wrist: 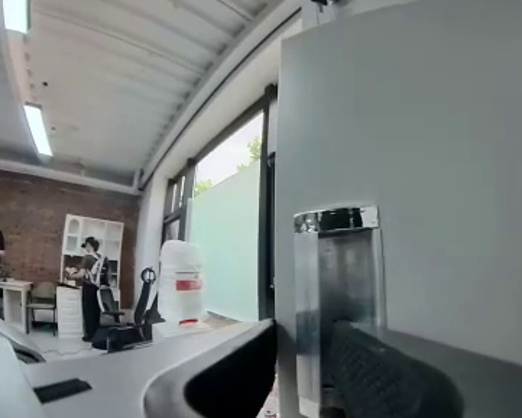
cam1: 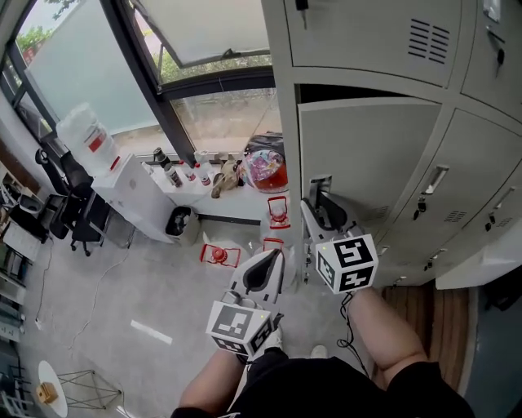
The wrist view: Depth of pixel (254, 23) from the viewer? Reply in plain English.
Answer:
Relative to the camera, pixel (254, 23) sits at a depth of 1.28 m.
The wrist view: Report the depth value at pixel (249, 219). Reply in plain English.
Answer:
Judging by eye, pixel (249, 219) is 1.65 m from the camera.
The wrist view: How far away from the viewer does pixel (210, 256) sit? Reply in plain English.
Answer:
In camera coordinates, pixel (210, 256) has a depth of 2.11 m.
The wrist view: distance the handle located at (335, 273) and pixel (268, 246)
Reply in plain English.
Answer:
The actual distance between the handle located at (335, 273) and pixel (268, 246) is close to 1.22 m.
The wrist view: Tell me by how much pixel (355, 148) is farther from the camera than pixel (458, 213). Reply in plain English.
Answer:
Along the optical axis, pixel (355, 148) is offset behind pixel (458, 213) by 0.03 m.
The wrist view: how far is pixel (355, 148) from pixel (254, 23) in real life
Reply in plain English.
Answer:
A string stretched from pixel (254, 23) to pixel (355, 148) would measure 1.73 m.
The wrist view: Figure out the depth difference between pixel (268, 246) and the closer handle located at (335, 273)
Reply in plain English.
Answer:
The difference in camera distance, pixel (268, 246) minus the handle located at (335, 273), is 1.20 m.
